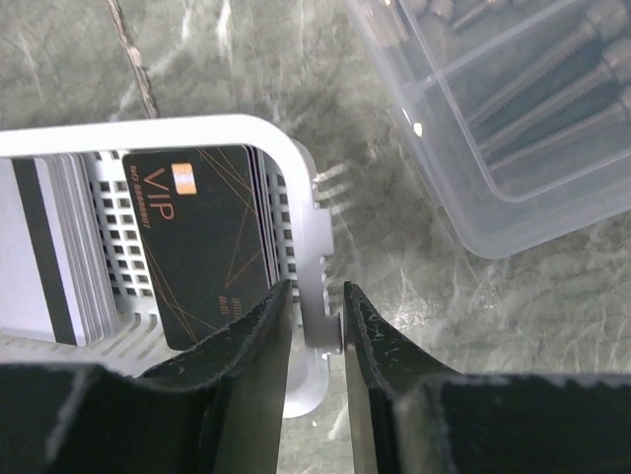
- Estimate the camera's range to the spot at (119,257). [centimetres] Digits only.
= 20.3
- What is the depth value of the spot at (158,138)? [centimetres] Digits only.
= 13.0
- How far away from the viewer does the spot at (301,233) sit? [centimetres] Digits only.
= 12.7
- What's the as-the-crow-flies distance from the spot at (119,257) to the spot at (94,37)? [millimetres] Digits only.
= 95
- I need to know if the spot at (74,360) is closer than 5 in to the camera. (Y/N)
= N
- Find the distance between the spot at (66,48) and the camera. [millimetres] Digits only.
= 182
